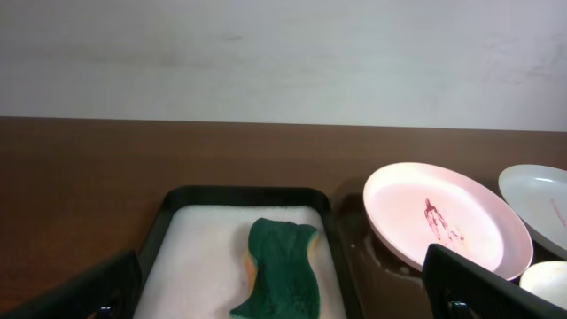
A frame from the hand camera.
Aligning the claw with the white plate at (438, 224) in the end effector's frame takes 7.5 in right and 6.0 in down.
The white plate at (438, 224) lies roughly 12.7 in from the fingertips.
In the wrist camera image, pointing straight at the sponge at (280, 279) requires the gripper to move down.
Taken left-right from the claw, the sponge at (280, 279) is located 0.1 in left.
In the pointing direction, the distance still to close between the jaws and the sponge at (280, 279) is 4.2 in.
